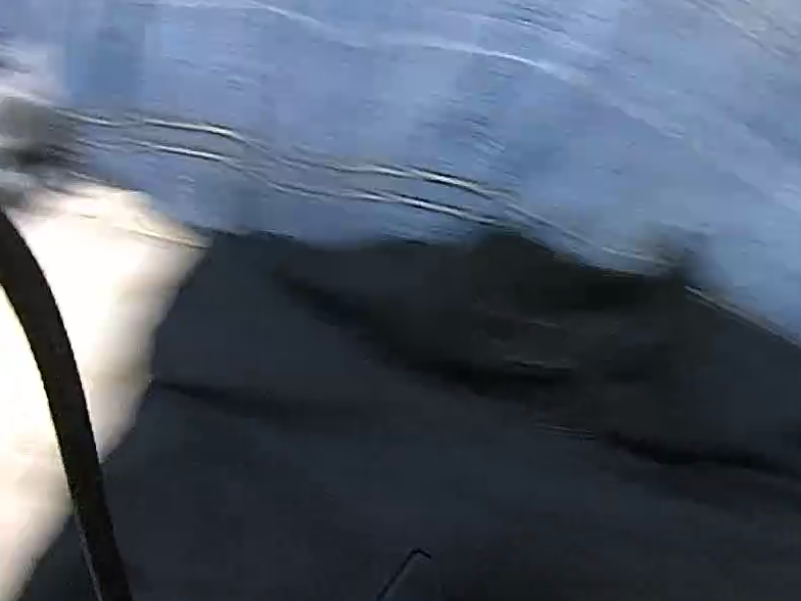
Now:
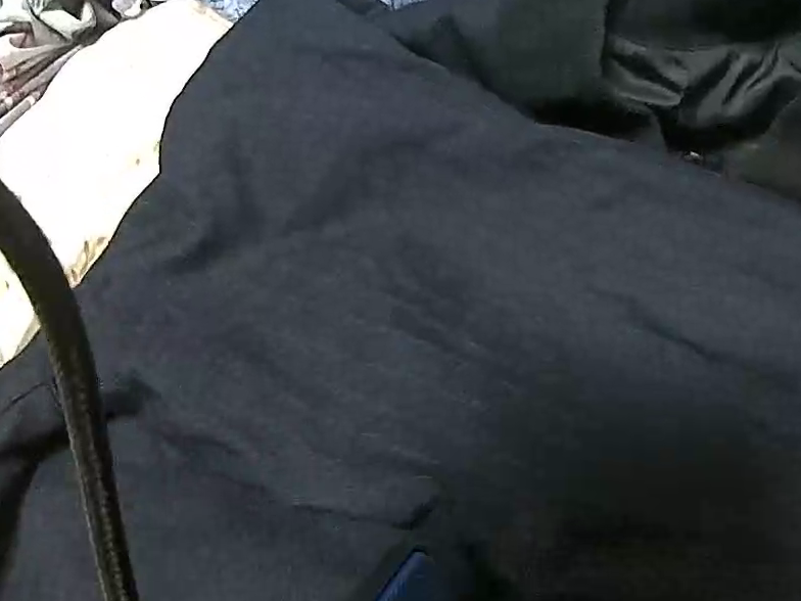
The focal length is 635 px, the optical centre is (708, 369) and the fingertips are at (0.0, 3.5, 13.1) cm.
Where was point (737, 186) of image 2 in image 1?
[585, 429]
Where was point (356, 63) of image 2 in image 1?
[293, 319]
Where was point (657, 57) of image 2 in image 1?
[517, 326]
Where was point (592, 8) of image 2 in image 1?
[468, 291]
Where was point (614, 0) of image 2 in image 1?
[484, 281]
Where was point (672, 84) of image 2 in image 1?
[530, 346]
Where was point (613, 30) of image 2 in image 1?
[482, 305]
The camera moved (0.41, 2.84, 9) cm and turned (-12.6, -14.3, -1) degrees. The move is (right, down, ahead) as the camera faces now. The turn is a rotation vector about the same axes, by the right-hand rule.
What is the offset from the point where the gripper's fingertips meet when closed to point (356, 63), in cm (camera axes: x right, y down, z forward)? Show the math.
Match in image 1: (293, 319)
Lens distortion: noticeable, but triangulation still works here
With the camera's turn undone = (293, 319) rotated by (12.6, 14.3, 1) degrees = (482, 182)
Shift in x = 482 − 356 = 126 px
Pixels from centre = 482 − 708 = -226 px
Depth = (focal length × move right − pixels from centre × move ahead) / shift = (635 × 0.41 − (-226) × 9) / 126 = (260.35 − (-2034)) / 126 = 2294.35 / 126 = 18.2 cm
Right of the camera ≈ -12.6 cm
Down from the camera ≈ -10.9 cm
From the fingertips = (right, down, depth) − fingertips = (-12.6, -10.9, 18.2) − (0.0, 3.5, 13.1) = (-12.6, -14.4, 5.1) cm
Between the fingers? no
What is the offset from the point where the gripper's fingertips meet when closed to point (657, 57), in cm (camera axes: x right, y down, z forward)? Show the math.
Match in image 1: (517, 326)
Lens distortion: too large to triangulate
Estimated depth ≈ 22.8 cm
Right of the camera ≈ -2.0 cm
Down from the camera ≈ -12.3 cm
From the fingertips = (right, down, depth) − fingertips = (-2.0, -12.3, 22.8) − (0.0, 3.5, 13.1) = (-2.0, -15.8, 9.7) cm
Between the fingers? no
